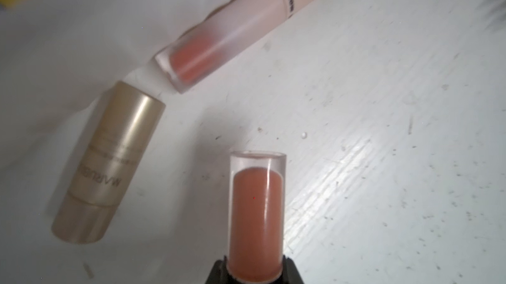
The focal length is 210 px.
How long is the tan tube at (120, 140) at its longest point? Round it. 6 cm
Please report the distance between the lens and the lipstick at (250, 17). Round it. 10 cm
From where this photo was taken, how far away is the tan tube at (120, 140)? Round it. 9 cm
